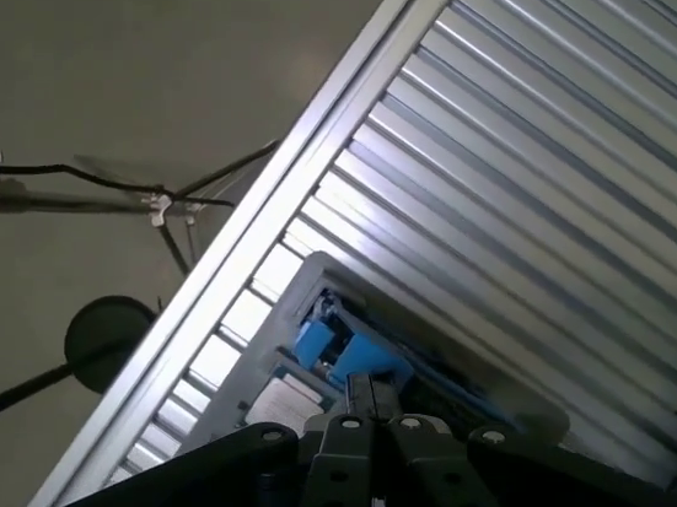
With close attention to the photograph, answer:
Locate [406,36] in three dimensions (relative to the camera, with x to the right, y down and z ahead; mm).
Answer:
(47, -151, 328)

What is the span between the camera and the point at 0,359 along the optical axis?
1181mm

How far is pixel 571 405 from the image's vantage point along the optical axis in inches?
13.43

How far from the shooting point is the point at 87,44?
1132 mm

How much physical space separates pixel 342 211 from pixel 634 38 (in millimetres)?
234

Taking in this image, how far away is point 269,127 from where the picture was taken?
45.19 inches

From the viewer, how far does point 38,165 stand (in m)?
1.146

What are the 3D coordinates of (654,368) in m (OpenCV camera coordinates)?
(0.221, 0.081, 0.339)

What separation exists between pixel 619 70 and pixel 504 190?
0.377 feet

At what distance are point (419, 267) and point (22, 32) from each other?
4.151 ft

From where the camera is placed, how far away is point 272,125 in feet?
3.765

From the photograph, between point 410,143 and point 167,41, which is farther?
point 167,41

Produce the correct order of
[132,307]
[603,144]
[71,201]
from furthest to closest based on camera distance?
[132,307]
[71,201]
[603,144]

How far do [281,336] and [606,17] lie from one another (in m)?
0.313

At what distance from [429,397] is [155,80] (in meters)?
1.176

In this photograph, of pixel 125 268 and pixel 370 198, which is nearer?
pixel 370 198

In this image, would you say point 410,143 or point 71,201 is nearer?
point 410,143

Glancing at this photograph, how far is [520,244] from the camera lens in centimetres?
33.5

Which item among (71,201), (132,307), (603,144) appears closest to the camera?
(603,144)

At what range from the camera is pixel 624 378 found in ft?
1.115

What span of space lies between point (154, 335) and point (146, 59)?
3.324 feet

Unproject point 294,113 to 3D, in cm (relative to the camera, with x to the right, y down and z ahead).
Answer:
(-10.7, -33.7, 114.7)

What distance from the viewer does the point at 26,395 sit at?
0.838 meters
